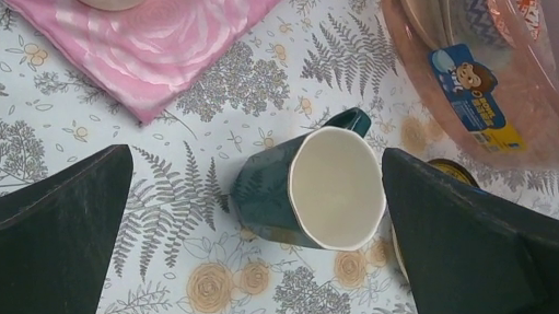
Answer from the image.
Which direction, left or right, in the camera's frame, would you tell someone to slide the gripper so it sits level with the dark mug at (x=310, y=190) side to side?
right
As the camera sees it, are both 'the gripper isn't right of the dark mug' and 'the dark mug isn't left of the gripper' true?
yes
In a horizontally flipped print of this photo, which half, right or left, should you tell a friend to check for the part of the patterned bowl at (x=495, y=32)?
left
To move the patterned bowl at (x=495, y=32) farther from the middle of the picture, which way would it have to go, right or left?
right
